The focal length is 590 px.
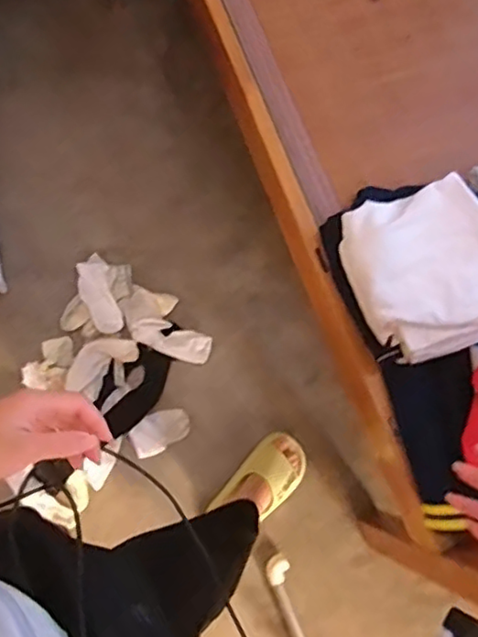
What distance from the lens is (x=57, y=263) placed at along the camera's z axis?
130.8 cm

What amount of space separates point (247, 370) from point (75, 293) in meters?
0.417

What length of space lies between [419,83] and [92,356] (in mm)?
839

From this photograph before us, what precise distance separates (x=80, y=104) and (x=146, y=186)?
28.8 cm

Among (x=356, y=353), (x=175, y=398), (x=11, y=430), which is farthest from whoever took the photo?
(x=175, y=398)

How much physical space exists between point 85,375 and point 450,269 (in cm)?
75.8

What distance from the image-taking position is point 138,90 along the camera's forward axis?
56.78 inches

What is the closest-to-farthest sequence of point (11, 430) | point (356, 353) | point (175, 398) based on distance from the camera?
1. point (11, 430)
2. point (356, 353)
3. point (175, 398)

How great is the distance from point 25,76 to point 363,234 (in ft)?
3.376

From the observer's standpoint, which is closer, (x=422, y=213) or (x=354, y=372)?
(x=422, y=213)

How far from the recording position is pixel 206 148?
1405mm

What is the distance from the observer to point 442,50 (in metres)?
1.090

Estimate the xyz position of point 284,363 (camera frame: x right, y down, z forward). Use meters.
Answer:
(0.094, 0.091, 1.312)

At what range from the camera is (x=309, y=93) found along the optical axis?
103.4 cm

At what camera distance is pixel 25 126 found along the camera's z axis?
1382mm

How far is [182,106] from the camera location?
1428 millimetres

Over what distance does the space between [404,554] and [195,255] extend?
2.433ft

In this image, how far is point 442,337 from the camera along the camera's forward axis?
0.834m

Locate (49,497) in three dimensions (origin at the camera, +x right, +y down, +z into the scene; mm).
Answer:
(-386, 355, 1201)

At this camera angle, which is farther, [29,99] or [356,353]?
[29,99]

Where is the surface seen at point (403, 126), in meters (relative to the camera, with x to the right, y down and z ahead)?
(0.285, -0.341, 1.023)

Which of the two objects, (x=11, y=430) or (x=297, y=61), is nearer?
(x=11, y=430)

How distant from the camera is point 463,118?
41.73 inches
